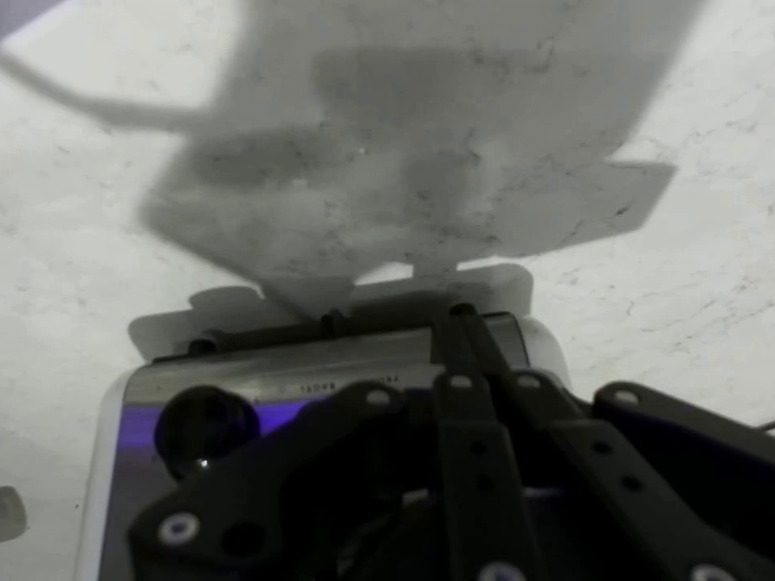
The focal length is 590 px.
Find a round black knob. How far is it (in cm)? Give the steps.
Position in the image: (204, 432)
Edges: (157, 449), (245, 399)
Size in the image = √((245 - 157)² + (449 - 399)²) = 101 px
Real size ≈ 2.7 cm
Depth = focal length × real size / size in the image = 590 × 2.7 / 101 = 15.8 cm
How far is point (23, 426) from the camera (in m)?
0.299
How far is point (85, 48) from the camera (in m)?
0.130
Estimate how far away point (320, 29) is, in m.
0.131
